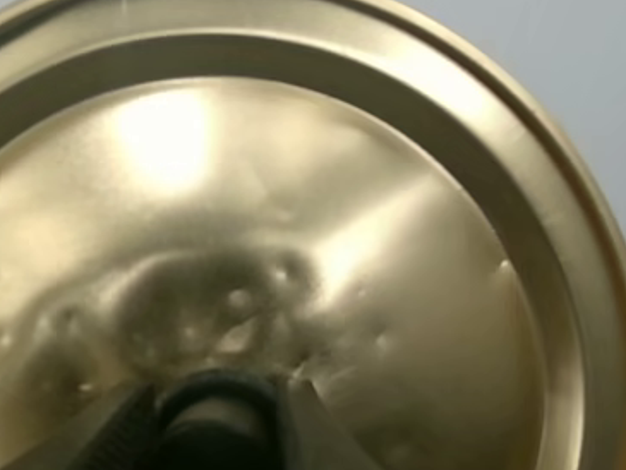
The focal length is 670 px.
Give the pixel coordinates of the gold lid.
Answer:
(242,141)

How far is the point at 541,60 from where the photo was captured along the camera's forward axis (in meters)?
0.31

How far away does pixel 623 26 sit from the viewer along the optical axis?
0.31 m

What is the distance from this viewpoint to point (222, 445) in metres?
0.11

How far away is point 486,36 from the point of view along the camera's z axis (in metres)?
0.31

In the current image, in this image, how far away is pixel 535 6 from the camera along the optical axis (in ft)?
1.00

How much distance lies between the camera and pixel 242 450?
0.11m

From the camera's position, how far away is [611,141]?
312mm
